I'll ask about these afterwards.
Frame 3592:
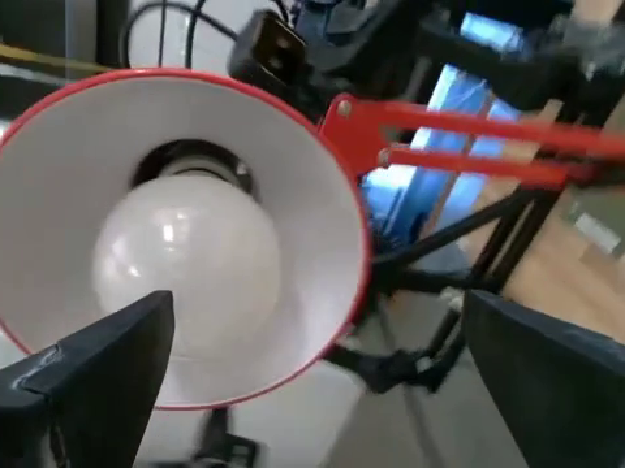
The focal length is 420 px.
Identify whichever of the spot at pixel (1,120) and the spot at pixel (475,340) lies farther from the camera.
the spot at pixel (1,120)
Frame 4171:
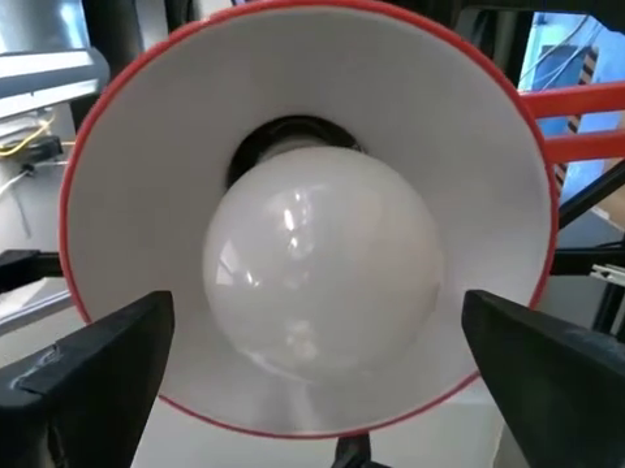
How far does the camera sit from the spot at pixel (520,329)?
8.6 centimetres
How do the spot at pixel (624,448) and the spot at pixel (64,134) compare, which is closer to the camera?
the spot at pixel (624,448)
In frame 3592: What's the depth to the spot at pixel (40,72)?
243.4 centimetres
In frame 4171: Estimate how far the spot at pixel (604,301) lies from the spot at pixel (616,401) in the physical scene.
80.6 centimetres
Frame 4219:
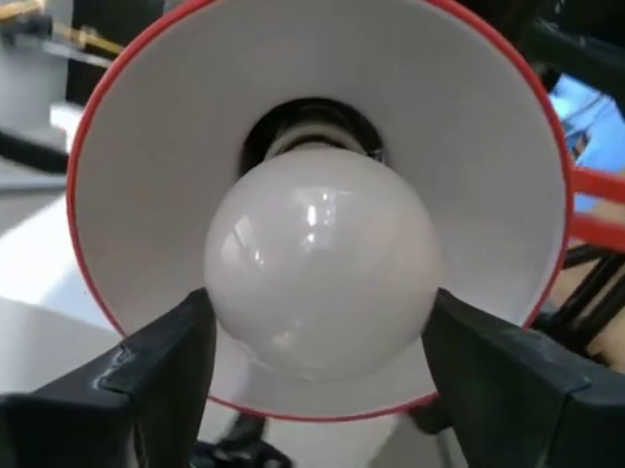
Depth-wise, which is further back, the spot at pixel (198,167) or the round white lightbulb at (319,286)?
the spot at pixel (198,167)
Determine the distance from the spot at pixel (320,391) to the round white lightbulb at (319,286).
6.3 centimetres
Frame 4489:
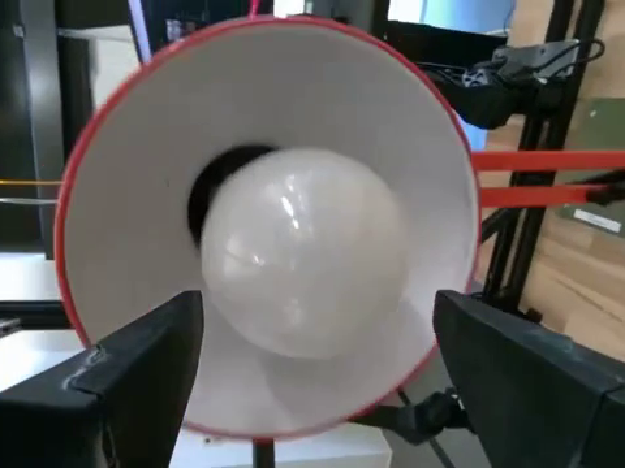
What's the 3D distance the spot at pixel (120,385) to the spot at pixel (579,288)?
74.8 centimetres
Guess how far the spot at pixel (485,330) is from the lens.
8.5 centimetres
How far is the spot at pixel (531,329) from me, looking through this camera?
8.3 centimetres
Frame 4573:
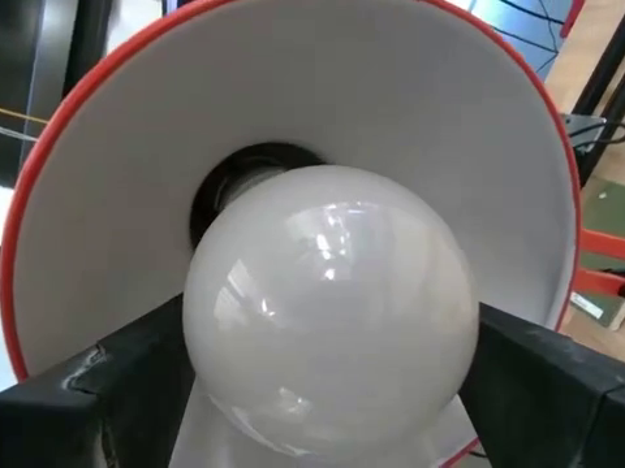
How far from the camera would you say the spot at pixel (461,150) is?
12.0 centimetres
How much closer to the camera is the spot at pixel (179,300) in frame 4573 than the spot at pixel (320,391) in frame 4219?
4.4 centimetres
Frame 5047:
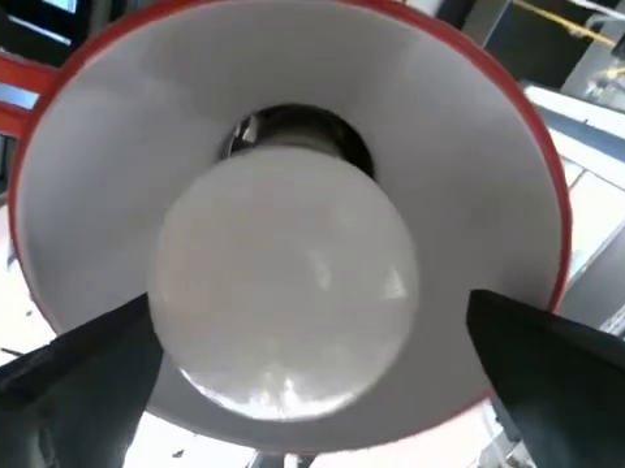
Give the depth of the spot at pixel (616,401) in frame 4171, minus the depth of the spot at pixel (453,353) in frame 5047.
-6.0 centimetres
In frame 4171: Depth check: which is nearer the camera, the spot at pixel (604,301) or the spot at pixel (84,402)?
the spot at pixel (84,402)
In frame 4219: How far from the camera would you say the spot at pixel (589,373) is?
6.6 centimetres
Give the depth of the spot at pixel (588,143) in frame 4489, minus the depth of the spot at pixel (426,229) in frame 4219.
54.1 centimetres
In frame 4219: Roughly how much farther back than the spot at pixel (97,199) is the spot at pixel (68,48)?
238.6 centimetres
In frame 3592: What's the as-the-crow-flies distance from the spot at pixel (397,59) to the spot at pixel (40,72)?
290.8 centimetres
